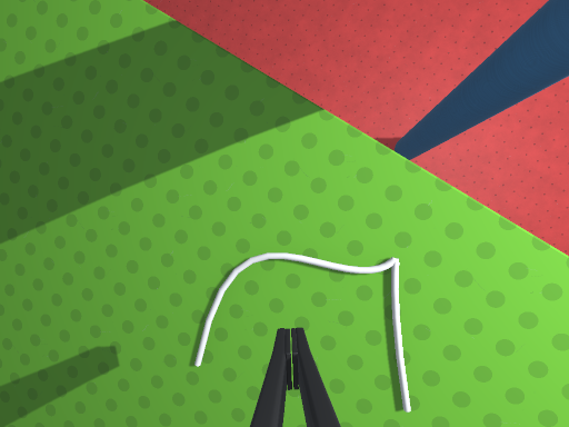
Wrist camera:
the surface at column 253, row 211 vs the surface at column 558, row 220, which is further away the surface at column 558, row 220
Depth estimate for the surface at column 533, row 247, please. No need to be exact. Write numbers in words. twenty-four centimetres
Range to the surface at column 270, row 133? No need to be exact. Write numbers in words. twenty-seven centimetres
